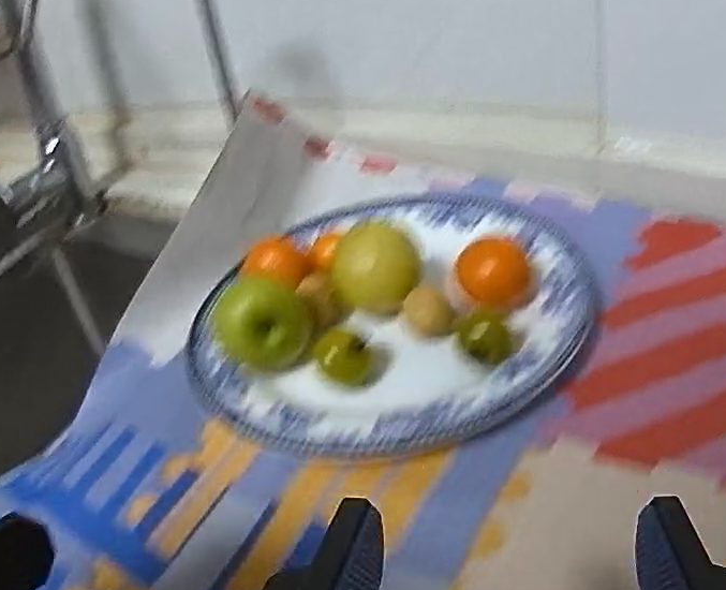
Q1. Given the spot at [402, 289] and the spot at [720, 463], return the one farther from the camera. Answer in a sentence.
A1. Out of the spot at [402, 289] and the spot at [720, 463], the one further from the camera is the spot at [402, 289].

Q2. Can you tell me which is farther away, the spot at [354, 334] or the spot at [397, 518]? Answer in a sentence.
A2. From the camera's viewpoint, the farther of the spot at [354, 334] and the spot at [397, 518] is the spot at [354, 334].

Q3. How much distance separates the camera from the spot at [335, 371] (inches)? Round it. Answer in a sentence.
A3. The range from the camera to the spot at [335, 371] is 12 inches.

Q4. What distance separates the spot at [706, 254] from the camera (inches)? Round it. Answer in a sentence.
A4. The camera sees the spot at [706, 254] at a depth of 14 inches.

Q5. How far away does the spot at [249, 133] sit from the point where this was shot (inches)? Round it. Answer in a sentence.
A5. From where the picture was taken, the spot at [249, 133] is about 17 inches away.

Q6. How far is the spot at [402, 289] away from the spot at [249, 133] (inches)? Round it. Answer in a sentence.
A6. Going straight from the spot at [402, 289] to the spot at [249, 133] covers 7 inches.

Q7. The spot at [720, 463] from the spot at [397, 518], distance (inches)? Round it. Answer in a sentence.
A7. The real-world distance between the spot at [720, 463] and the spot at [397, 518] is approximately 5 inches.

